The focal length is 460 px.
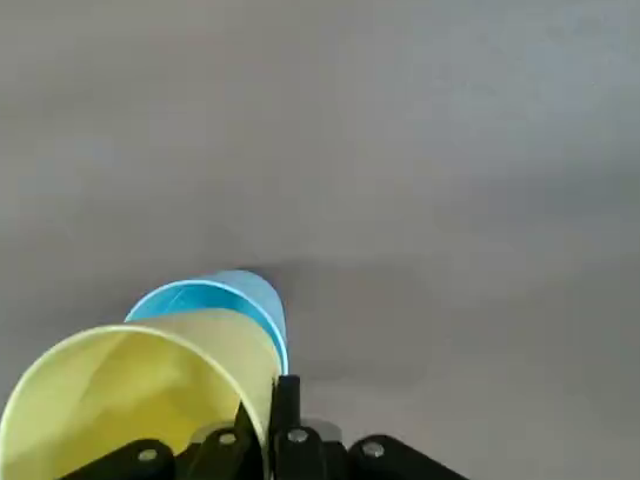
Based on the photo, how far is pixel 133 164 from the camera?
27.2 cm

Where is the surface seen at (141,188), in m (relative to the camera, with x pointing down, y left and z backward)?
(-0.031, 0.109, -0.273)

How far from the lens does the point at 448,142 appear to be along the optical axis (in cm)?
26.6

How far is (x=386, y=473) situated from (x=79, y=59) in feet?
0.921

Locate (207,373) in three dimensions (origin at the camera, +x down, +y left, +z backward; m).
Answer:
(0.057, 0.048, -0.192)

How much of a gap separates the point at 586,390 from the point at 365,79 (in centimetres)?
22.7

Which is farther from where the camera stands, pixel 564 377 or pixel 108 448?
pixel 564 377

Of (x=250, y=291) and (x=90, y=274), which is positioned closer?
(x=250, y=291)

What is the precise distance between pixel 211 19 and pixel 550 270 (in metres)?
0.247

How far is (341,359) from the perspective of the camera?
0.281 meters

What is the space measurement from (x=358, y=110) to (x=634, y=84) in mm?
155

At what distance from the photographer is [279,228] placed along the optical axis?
0.899 ft

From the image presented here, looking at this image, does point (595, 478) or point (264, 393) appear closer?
point (264, 393)

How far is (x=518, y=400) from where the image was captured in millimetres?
281

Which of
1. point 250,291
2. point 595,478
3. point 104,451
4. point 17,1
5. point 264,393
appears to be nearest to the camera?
point 264,393

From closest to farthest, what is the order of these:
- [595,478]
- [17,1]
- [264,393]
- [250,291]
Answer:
[264,393], [250,291], [17,1], [595,478]

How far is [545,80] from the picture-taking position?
26.1 cm

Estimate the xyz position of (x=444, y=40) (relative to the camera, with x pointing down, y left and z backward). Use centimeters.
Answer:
(-11.4, -7.0, -26.0)

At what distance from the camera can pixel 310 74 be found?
0.864ft

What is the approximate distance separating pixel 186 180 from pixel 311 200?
0.076 meters

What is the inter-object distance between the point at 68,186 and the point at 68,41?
0.285ft

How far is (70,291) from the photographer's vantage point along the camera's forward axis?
0.922ft

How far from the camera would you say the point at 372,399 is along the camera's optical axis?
0.283 metres
